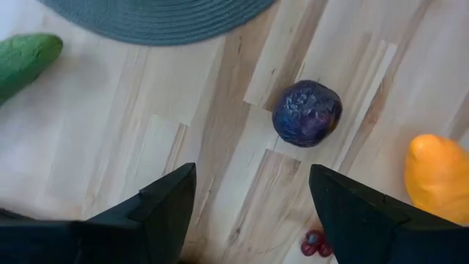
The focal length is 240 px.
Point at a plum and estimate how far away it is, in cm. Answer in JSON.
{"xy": [307, 113], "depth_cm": 20.8}
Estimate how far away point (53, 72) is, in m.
0.251
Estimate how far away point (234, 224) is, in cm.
28.2
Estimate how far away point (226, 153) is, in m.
0.267
